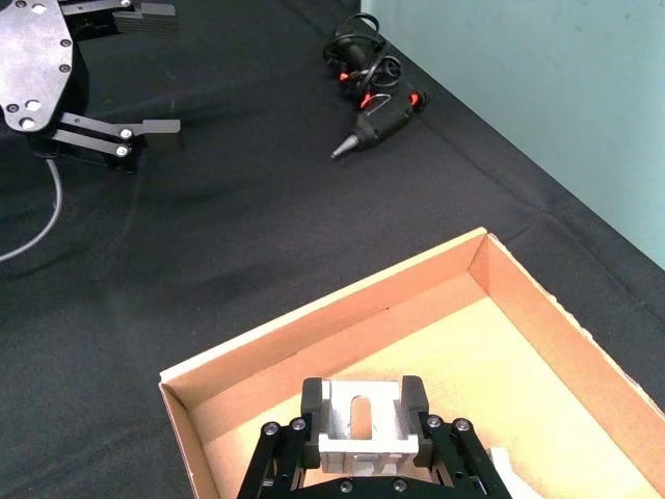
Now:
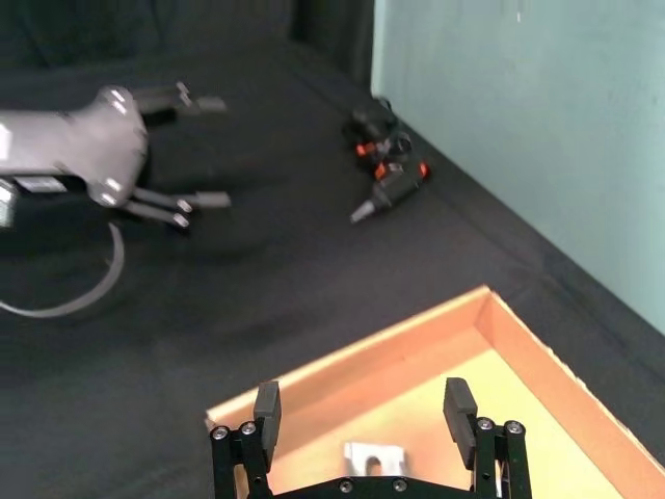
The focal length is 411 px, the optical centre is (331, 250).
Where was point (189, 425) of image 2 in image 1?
[147, 385]
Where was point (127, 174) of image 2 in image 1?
[51, 93]
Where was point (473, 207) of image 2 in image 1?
[469, 141]
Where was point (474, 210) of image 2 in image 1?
[470, 144]
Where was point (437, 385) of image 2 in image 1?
[425, 336]
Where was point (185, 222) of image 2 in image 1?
[124, 152]
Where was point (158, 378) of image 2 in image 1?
[111, 335]
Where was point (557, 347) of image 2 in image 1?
[560, 294]
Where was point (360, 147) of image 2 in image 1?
[343, 73]
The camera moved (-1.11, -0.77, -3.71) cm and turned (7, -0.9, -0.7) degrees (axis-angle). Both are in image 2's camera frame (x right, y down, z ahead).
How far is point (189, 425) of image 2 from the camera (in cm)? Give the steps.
Match in image 1: (147, 385)
Lens distortion: small
Without the rotation = (147, 385) rotated by (-7, 0.9, 0.7) degrees = (144, 440)
Parallax in x = 144 - 189 = -45 px
Pixels from centre = 144 - 331 = -187 px
Depth = (focal length × move right - pixels from centre × move ahead) / parallax = (411 × (-1.11) - (-187) × (-3.71)) / (-45) = (-456.21 - 693.77) / (-45) = -1149.98 / (-45) = 25.6 cm
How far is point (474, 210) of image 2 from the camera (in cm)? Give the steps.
Match in image 1: (470, 144)
Lens distortion: small
Without the rotation = (470, 144) rotated by (-7, 0.9, 0.7) degrees = (475, 197)
Parallax in y = 197 - 210 = -13 px
Pixels from centre = 197 - 250 = -53 px
Depth = (focal length × move down - pixels from centre × move ahead) / parallax = (411 × (-0.77) - (-53) × (-3.71)) / (-13) = (-316.47 - 196.63) / (-13) = -513.1 / (-13) = 39.5 cm
